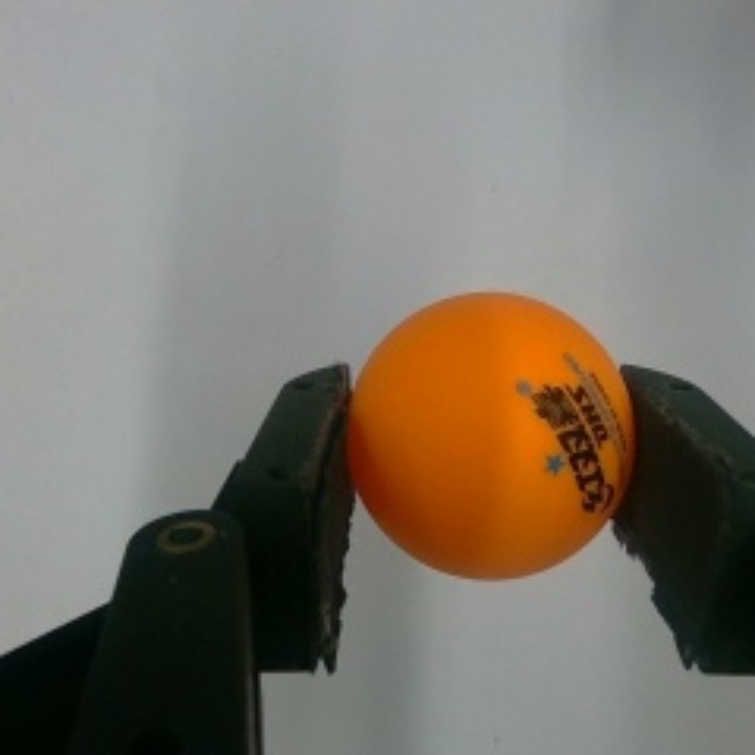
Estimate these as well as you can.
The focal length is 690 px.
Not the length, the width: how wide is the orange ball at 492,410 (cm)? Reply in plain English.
From the image, the width of the orange ball at 492,410 is estimated at 3 cm.
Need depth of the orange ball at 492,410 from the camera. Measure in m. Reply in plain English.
Looking through the camera, the orange ball at 492,410 is about 0.07 m away.
